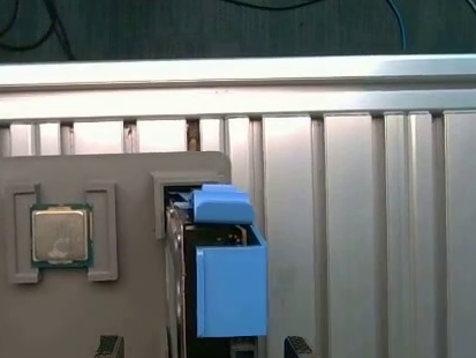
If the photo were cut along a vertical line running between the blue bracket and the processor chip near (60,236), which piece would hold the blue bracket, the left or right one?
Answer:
Right
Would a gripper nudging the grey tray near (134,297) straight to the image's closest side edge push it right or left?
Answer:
Left
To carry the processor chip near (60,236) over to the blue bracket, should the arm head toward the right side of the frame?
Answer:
Yes
